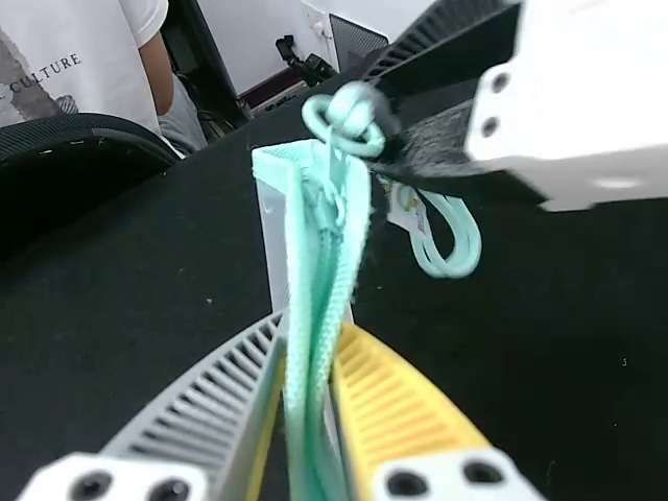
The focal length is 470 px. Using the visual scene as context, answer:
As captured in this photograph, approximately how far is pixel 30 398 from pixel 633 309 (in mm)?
404

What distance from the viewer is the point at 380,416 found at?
0.088 metres

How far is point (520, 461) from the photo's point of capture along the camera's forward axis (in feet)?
0.821

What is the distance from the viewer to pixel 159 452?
0.264 feet

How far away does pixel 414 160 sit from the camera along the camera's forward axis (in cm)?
13.8

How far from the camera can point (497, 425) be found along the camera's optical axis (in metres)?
0.262

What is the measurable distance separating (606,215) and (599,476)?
6.49 inches

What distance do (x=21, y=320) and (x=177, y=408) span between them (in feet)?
1.202

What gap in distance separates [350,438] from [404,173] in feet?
0.264

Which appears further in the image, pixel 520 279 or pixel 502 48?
pixel 520 279

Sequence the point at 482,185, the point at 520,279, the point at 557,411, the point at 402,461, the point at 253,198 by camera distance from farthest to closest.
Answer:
1. the point at 253,198
2. the point at 520,279
3. the point at 557,411
4. the point at 482,185
5. the point at 402,461

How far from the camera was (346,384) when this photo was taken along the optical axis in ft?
0.328

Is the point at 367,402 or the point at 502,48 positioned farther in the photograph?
the point at 502,48

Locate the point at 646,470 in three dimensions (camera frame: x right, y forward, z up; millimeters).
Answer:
(161, 235, -113)

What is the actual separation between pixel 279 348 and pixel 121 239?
339 millimetres

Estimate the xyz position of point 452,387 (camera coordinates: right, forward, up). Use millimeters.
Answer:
(76, 278, -84)

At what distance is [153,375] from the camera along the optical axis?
0.329 metres

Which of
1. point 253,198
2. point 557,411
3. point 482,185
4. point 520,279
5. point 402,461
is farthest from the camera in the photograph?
point 253,198

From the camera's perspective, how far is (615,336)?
0.274 meters

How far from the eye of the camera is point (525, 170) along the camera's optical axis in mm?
106

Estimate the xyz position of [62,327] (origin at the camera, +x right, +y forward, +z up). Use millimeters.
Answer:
(-204, 373, -65)

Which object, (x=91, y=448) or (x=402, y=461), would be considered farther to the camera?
(x=91, y=448)

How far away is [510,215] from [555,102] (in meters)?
0.251
